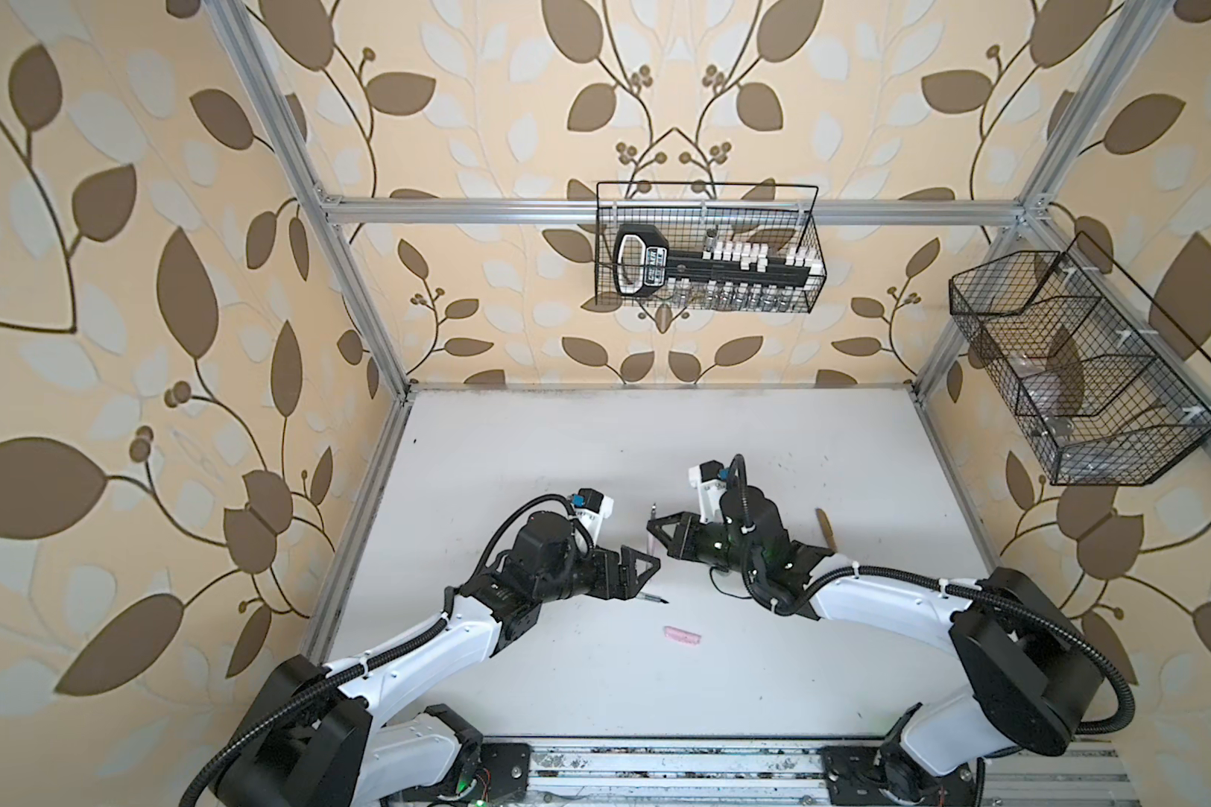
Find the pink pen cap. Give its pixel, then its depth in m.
(676, 633), 0.876 m
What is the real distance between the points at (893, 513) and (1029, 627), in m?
0.538
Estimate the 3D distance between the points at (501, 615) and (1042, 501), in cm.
89.3
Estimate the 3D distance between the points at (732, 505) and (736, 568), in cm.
9.1
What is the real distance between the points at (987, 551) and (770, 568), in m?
0.601
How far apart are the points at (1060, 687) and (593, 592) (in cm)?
49.7
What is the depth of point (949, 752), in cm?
58.4
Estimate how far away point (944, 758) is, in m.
0.597
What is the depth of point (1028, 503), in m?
0.944
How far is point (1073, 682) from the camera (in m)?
0.448
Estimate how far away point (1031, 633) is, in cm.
49.2
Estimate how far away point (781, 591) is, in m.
0.649
